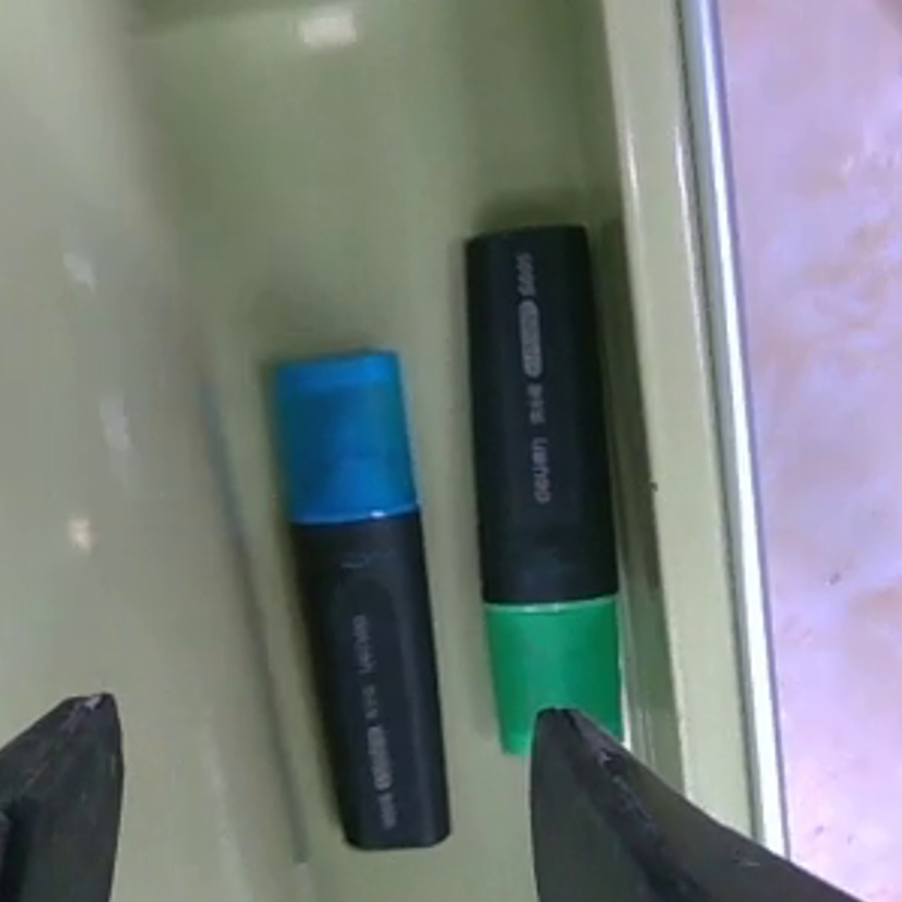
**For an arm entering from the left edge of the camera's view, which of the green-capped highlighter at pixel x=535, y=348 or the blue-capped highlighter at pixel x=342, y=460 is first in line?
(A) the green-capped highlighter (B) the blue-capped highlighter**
B

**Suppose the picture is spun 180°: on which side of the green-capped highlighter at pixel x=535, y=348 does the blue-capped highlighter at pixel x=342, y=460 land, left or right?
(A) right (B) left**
A

